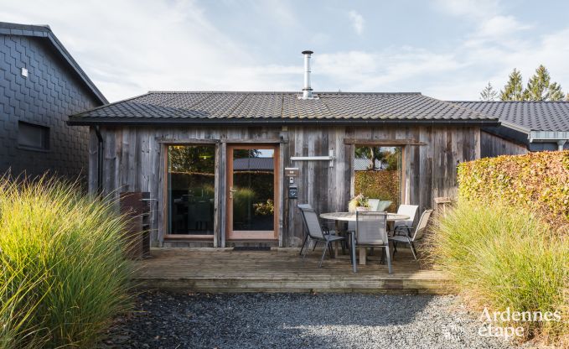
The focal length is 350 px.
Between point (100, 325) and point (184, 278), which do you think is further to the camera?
point (184, 278)

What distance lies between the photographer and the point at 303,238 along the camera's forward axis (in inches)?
262

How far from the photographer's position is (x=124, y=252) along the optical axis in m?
3.87

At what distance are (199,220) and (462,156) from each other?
5.34m

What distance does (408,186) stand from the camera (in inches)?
265

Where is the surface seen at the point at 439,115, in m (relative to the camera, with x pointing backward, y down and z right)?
(-6.80, -1.16, 3.05)

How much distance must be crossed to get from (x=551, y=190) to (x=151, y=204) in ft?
20.5

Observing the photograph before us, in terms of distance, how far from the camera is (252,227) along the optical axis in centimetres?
700

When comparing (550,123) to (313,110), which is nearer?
(313,110)

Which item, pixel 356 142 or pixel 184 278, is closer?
pixel 184 278

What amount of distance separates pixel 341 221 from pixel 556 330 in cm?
384

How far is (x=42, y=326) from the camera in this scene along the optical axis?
237 cm

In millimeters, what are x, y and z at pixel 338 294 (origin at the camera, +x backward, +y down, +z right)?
(-4410, 1523, 684)

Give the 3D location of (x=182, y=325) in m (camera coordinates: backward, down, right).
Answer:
(-3.40, 1.49, -1.01)

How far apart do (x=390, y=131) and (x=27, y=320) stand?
614cm

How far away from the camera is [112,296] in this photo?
9.43 ft

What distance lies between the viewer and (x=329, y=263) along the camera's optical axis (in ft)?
17.7

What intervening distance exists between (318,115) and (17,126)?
611cm

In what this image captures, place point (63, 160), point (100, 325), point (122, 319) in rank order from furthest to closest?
point (63, 160)
point (122, 319)
point (100, 325)

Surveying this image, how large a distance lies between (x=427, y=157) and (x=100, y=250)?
5.87m

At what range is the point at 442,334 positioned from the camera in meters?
3.25

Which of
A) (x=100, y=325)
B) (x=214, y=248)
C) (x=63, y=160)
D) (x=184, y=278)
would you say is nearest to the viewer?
(x=100, y=325)

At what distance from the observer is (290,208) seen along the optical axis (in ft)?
22.1
